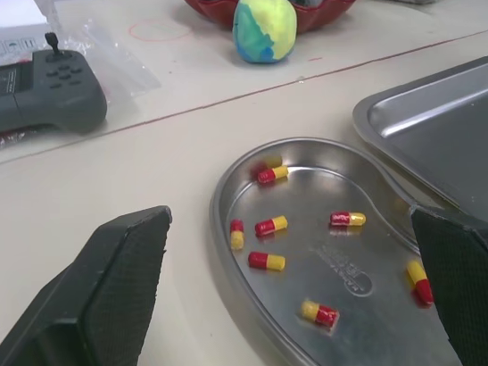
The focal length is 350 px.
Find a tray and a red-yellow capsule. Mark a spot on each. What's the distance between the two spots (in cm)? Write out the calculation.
Tray: pixel (387, 349), depth ≈ 15.6 cm
Red-yellow capsule: pixel (258, 260), depth ≈ 18.5 cm
Gap in the image plane ≈ 6.7 cm
Depth gap = 18.5 − 15.6 = 2.9 cm
Distance = √(gap in the image plane² + depth gap²) = √(6.7² + 2.9²) = 7.3 cm
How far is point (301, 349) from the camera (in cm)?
13.7
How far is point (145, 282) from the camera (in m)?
0.082
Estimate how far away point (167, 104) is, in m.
0.312
